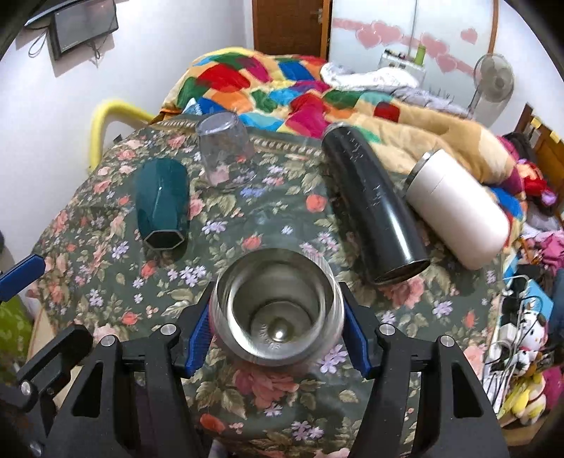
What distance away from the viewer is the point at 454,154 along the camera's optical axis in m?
0.408

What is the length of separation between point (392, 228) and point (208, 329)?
0.508 ft

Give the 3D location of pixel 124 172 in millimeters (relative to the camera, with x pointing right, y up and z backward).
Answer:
(-315, 127, -367)

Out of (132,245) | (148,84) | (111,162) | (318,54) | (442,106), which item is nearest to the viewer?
(132,245)

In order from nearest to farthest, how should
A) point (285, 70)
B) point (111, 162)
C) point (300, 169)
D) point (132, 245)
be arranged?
point (132, 245), point (300, 169), point (111, 162), point (285, 70)

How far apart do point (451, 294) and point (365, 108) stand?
1.954ft

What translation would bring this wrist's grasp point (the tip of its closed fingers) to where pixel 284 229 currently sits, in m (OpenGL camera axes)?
(0.010, 0.041, -0.105)

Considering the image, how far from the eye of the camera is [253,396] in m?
0.146

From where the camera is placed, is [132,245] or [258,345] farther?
[132,245]

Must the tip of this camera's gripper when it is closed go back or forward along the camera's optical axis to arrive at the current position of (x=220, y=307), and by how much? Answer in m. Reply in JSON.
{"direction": "back", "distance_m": 0.044}

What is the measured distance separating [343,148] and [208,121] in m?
0.162

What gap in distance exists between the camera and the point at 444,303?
176mm

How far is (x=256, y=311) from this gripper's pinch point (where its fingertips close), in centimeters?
4.3

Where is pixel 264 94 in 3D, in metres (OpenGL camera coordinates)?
(-0.035, 0.461, -0.619)

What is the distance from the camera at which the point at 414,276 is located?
7.19 inches

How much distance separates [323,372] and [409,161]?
1.661ft

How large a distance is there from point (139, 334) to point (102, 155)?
4.156ft

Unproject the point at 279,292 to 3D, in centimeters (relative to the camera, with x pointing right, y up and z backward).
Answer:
(0.2, -2.5, -8.9)

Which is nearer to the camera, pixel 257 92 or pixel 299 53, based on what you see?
pixel 257 92

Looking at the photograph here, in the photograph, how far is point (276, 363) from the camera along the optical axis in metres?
0.072

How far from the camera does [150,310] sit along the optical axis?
18.9 centimetres

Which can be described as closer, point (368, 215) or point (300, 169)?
point (368, 215)

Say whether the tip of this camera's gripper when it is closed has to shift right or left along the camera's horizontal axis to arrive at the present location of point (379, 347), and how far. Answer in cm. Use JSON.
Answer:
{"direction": "right", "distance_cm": 3.8}

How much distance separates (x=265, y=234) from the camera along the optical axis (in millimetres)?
232

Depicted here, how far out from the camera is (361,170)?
0.202 meters

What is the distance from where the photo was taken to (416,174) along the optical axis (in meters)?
0.199

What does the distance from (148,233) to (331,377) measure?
0.705ft
